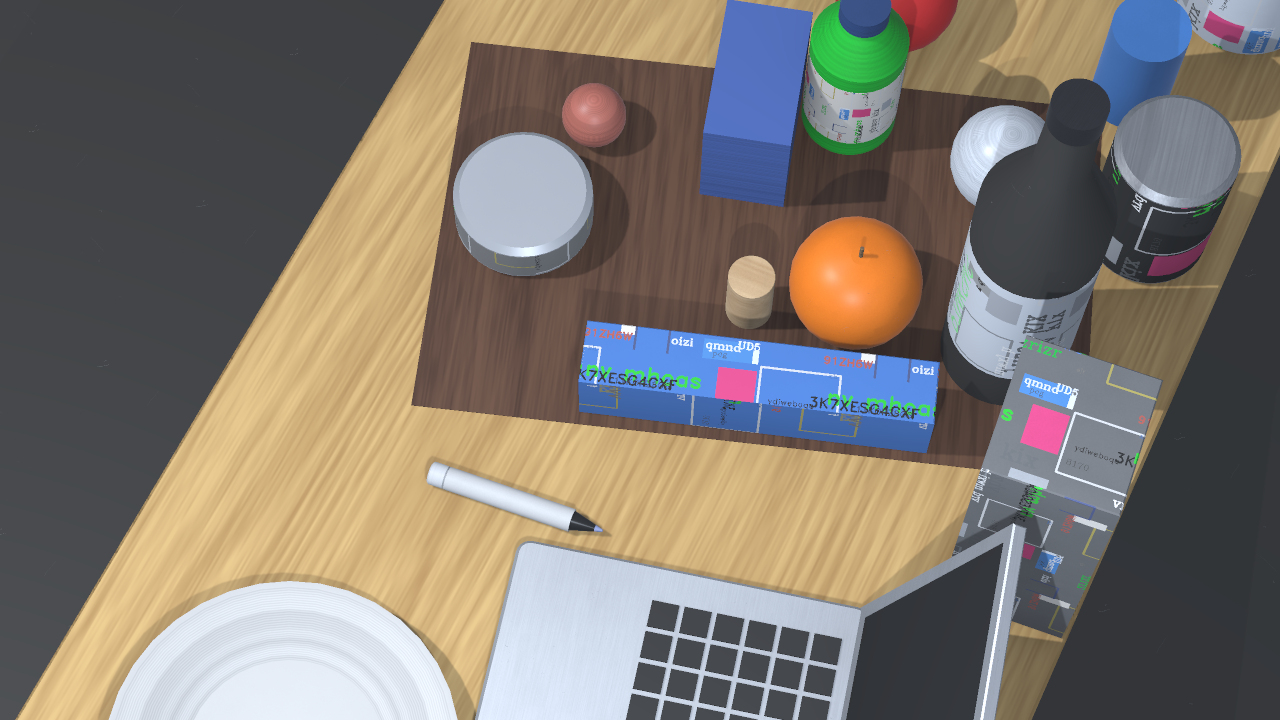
> I want to know how far the block @ x=754, y=102 is from the camera. Use meters. Digits only.
1.63
> I want to know how far pixel x=813, y=646 is from the camera. Use meters. Digits only.
1.56
> I want to know how far the box @ x=758, y=386 is from the camera. Use meters. Digits only.
1.59
> I want to know how far the can @ x=523, y=203 is from the camera. Use meters. Digits only.
1.65
> I want to know how far pixel x=854, y=82 is from the camera. Use meters. Digits only.
1.62
> I want to know how far pixel x=566, y=506 is from the camera. Use meters. Digits only.
1.59
> Depth check: which is nearer the camera, pixel x=36, y=661 or the cylinder @ x=750, y=292?
cylinder @ x=750, y=292
